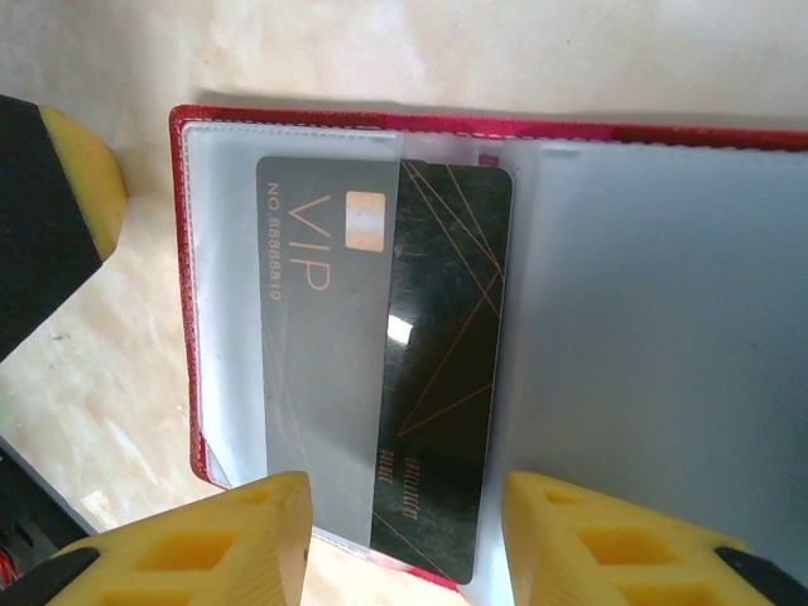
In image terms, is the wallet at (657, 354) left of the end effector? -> No
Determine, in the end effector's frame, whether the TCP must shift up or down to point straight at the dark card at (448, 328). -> Up
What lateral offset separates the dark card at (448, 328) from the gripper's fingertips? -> 0.007 m to the right
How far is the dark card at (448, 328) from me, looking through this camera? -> About 0.087 m
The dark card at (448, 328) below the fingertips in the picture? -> No
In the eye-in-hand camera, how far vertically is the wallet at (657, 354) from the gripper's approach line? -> 0.033 m up
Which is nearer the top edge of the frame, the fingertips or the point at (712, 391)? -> The point at (712, 391)
